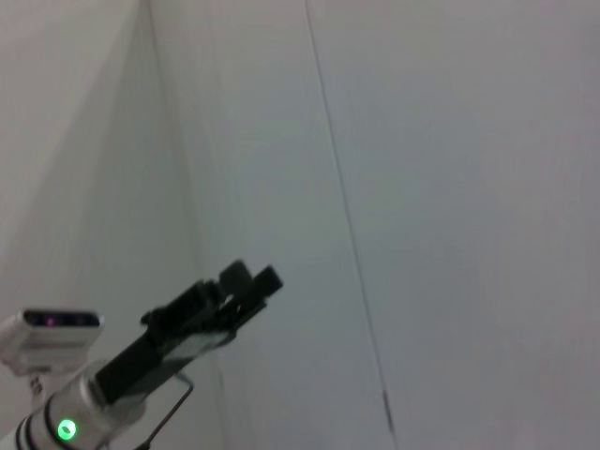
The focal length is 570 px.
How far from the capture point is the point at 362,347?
26.82 inches

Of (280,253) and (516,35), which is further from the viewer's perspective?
(280,253)

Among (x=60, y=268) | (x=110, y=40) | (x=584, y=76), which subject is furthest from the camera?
(x=110, y=40)

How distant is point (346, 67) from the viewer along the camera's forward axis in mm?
676

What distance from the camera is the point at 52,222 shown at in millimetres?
767

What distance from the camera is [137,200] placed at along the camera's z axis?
0.878 m

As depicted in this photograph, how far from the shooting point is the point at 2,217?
720 mm

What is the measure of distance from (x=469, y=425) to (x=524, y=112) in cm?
30.1

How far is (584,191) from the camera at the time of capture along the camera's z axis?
0.485 m

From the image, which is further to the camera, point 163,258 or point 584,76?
point 163,258

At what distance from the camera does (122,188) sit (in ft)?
2.824

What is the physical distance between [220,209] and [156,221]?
0.110 m

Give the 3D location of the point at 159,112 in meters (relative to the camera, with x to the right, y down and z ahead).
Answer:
(-0.244, -0.189, 0.949)

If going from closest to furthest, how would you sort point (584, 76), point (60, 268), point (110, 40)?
point (584, 76) < point (60, 268) < point (110, 40)

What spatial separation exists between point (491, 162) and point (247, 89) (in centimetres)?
40.6

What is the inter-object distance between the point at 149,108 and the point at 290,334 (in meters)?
0.445

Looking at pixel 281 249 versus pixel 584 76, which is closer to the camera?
pixel 584 76

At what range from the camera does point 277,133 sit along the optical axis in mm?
777

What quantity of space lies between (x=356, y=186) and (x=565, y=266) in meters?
0.246

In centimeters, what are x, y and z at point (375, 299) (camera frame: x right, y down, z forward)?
(7.9, 8.4, 64.9)

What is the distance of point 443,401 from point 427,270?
134 mm

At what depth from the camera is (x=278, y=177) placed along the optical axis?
2.542 feet

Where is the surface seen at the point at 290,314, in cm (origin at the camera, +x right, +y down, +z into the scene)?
(-2.2, 11.9, 76.4)
